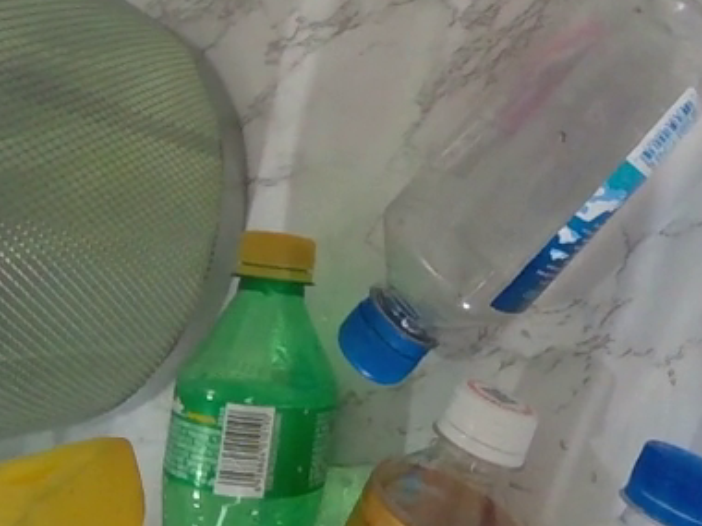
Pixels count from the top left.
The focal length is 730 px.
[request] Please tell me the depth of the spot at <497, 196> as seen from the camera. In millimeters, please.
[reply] 226 mm
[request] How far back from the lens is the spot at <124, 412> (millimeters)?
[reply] 374 mm
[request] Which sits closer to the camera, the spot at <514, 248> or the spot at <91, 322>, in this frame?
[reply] the spot at <514, 248>
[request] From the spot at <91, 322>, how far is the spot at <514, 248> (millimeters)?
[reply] 160 mm
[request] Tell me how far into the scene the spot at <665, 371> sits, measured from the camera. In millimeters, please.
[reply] 240 mm
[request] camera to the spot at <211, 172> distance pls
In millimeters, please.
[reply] 325 mm
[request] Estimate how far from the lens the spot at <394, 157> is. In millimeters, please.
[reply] 305 mm
